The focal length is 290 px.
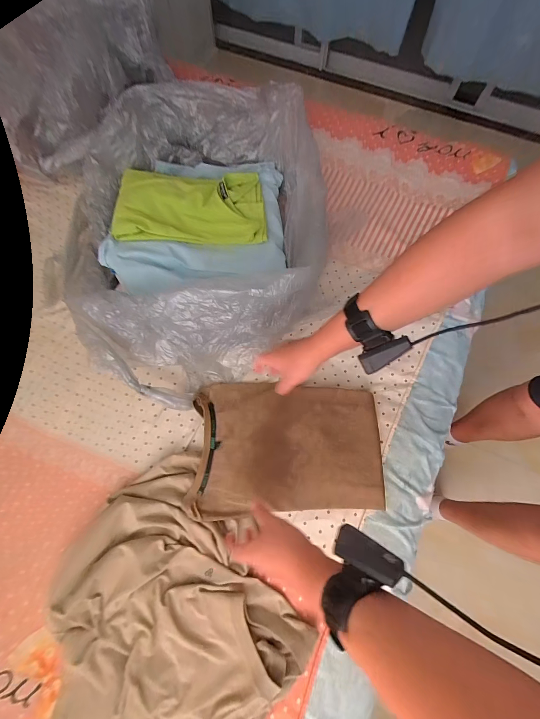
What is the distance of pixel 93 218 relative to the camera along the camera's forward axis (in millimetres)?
667

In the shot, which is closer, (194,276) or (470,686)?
(470,686)

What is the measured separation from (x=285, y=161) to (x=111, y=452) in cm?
78.9

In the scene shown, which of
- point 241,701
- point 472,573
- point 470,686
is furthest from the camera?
point 472,573

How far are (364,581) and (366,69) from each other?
1.752 meters

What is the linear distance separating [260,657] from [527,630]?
3.040 feet

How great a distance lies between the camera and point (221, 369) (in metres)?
0.643

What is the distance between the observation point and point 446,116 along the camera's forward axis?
1.371 m

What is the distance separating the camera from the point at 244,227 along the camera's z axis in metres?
0.655

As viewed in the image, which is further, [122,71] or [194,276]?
[122,71]

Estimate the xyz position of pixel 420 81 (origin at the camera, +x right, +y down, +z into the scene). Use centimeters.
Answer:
(64.7, -119.6, 125.2)

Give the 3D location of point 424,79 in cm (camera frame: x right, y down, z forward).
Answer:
(66.2, -119.9, 124.8)

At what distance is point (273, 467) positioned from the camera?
1.875 ft

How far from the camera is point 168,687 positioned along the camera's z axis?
477 mm

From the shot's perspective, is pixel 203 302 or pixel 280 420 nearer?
pixel 203 302

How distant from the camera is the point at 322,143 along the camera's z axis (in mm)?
789

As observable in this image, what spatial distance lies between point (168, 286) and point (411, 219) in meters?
0.633

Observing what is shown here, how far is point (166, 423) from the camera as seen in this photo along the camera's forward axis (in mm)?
620

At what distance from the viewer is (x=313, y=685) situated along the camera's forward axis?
0.488m

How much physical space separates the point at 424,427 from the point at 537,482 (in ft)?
2.677

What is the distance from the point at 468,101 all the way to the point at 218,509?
1.921m

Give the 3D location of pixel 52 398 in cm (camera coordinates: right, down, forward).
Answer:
(-46.7, 8.3, 62.4)

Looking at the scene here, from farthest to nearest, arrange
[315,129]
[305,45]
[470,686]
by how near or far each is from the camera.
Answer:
1. [305,45]
2. [315,129]
3. [470,686]
